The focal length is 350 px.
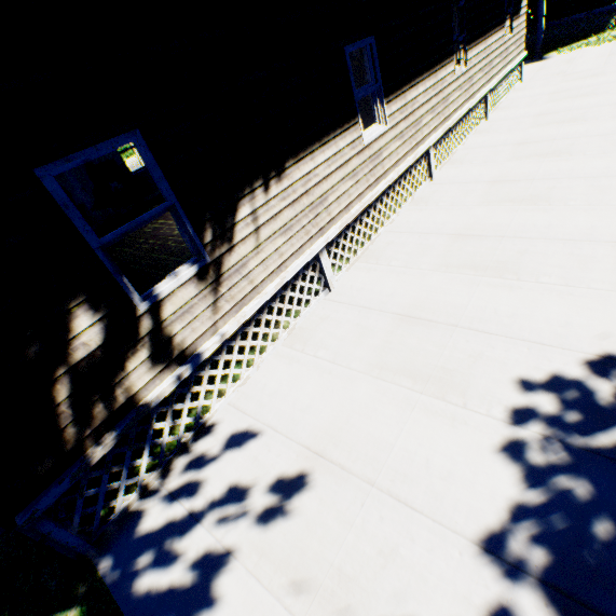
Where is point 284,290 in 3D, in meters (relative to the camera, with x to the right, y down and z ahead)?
(-0.38, -0.29, 5.69)

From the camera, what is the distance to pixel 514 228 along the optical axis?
6.30m

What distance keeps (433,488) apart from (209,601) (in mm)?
2332

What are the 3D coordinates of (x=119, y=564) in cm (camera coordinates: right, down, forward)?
(-201, 273, 385)

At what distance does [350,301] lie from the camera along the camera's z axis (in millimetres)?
6141

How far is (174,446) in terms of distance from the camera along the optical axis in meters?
4.87

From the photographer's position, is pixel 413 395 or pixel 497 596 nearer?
pixel 497 596

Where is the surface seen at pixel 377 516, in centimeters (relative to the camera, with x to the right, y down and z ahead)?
(67, 201, 338)

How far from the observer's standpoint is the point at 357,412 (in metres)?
4.34

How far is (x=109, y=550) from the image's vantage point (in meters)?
4.01

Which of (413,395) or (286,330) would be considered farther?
(286,330)

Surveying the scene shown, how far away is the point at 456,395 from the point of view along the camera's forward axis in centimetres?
408

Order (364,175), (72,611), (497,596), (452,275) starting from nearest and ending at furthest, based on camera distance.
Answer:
1. (497,596)
2. (72,611)
3. (452,275)
4. (364,175)

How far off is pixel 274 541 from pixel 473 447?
2222 mm

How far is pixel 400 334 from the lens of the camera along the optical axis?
5122 millimetres

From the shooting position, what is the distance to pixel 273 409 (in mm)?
4803

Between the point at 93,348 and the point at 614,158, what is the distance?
10.2m

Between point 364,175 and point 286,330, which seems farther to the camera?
point 364,175

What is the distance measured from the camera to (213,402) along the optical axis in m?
4.99

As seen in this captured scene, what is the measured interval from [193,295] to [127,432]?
1.68 metres

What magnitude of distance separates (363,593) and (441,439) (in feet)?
5.22

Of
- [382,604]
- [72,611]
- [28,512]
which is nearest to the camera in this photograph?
[382,604]

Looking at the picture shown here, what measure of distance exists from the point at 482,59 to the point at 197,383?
1244cm
